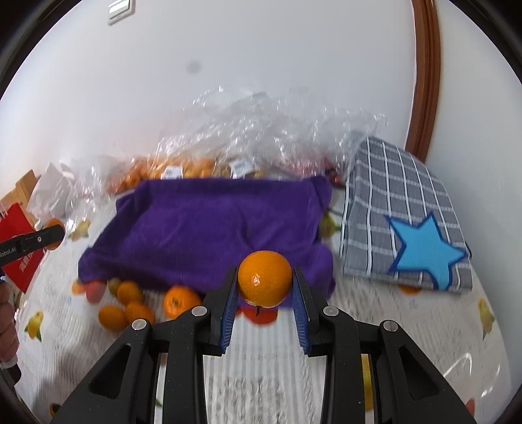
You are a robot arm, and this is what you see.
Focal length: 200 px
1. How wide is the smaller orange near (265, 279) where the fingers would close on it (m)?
0.030
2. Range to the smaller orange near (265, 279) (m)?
0.102
